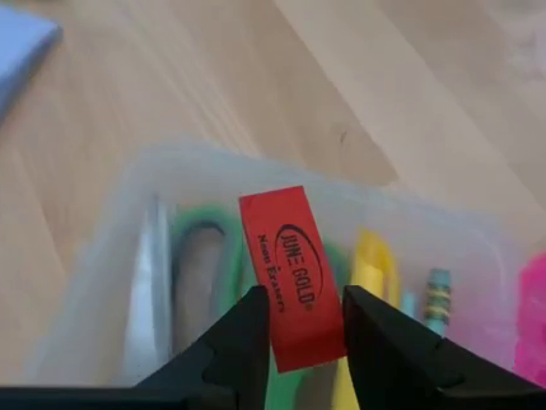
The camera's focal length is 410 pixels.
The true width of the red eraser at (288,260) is 1.8 cm.
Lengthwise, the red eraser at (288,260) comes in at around 4.9 cm.
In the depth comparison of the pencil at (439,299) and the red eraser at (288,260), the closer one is the red eraser.
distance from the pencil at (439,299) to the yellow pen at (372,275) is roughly 2.8 cm
